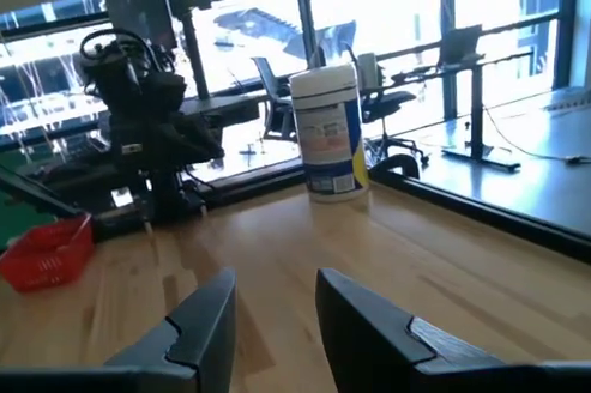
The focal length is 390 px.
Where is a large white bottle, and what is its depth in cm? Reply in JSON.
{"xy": [330, 114], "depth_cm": 60.1}
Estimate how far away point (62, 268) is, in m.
0.577
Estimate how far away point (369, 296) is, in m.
0.085
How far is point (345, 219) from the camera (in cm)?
58.8
